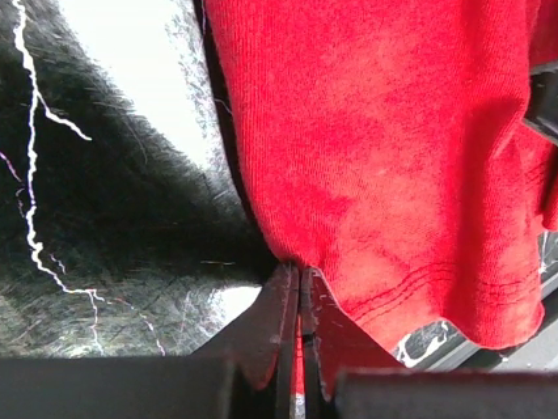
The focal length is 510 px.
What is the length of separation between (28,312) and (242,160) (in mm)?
61

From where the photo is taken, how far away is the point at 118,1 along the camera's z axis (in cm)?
10.1

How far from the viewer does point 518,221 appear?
163mm

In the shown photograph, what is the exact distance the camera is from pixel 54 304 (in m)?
0.121

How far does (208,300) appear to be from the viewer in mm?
143

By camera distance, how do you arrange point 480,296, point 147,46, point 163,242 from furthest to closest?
point 480,296 > point 163,242 > point 147,46

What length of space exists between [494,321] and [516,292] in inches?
0.49

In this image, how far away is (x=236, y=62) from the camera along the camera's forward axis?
4.43 inches

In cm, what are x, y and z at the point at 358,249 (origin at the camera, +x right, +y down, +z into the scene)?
(2.4, 1.2, 15.3)

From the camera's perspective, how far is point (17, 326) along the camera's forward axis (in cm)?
11.9

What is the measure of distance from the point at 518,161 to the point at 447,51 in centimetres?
4.6

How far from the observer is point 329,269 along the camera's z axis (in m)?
0.149

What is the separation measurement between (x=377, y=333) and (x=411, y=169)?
0.232 feet

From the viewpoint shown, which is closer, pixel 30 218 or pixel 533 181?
pixel 30 218

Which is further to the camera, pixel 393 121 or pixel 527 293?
pixel 527 293

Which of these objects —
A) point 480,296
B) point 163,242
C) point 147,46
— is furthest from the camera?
point 480,296

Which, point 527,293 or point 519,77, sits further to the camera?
point 527,293

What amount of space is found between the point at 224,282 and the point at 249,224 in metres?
0.018

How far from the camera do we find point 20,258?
11.3 centimetres

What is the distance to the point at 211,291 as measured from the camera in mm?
142

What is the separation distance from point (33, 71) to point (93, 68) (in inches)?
0.43

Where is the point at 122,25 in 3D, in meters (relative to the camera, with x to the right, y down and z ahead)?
(-0.031, -0.037, 0.103)

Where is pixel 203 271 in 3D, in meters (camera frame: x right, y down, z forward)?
(-0.020, 0.017, 0.138)
